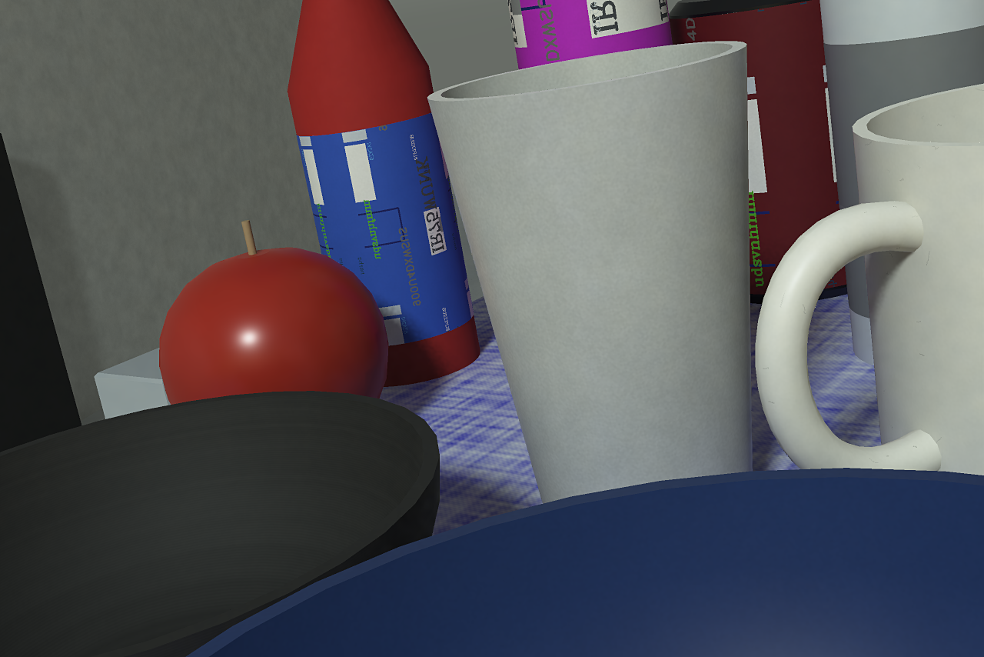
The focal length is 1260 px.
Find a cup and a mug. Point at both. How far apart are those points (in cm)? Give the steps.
Cup: pixel (614, 257), depth ≈ 25.7 cm
Mug: pixel (902, 291), depth ≈ 25.6 cm
Difference across the image ≈ 5.9 cm
Depth difference = 25.7 - 25.6 = 0.1 cm
Straight-line distance = √(difference across the image² + depth difference²) = √(5.9² + 0.1²) = 5.9 cm
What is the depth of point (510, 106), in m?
0.250
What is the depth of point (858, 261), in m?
0.373
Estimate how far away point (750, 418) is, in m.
0.291
